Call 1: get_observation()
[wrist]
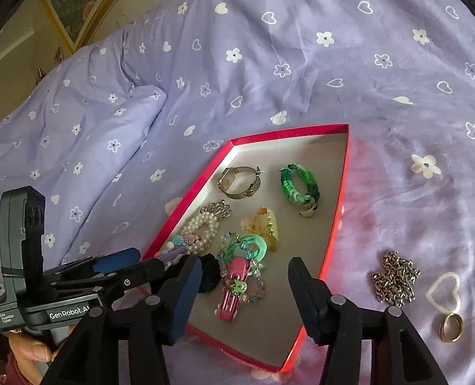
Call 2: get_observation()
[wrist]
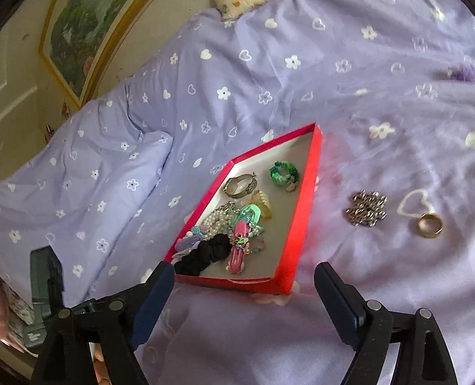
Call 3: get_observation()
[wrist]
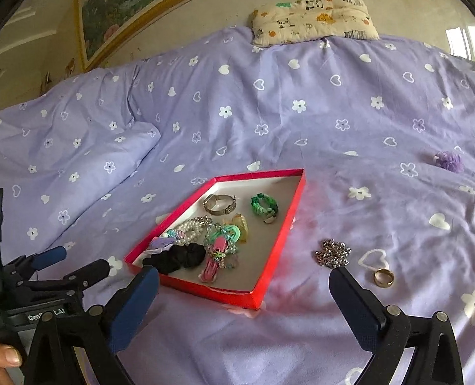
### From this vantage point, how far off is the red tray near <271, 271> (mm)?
191 mm

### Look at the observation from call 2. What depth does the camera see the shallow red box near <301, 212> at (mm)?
185 mm

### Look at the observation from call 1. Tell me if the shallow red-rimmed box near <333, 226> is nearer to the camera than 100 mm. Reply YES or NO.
NO

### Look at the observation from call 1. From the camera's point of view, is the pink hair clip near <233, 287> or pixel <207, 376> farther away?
the pink hair clip near <233, 287>

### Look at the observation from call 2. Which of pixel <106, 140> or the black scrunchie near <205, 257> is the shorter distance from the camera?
the black scrunchie near <205, 257>

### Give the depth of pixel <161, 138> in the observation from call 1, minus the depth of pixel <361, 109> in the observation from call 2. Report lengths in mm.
294 mm

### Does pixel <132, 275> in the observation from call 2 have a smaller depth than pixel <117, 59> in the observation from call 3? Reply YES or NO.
YES

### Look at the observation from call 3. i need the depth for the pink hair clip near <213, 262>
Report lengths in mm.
224 mm

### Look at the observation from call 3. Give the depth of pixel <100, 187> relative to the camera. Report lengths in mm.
581 mm

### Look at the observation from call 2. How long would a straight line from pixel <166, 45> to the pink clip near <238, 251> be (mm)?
843 mm

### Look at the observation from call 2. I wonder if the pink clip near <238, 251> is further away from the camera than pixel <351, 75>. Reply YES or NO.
NO

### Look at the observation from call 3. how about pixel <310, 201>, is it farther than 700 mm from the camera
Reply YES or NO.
NO

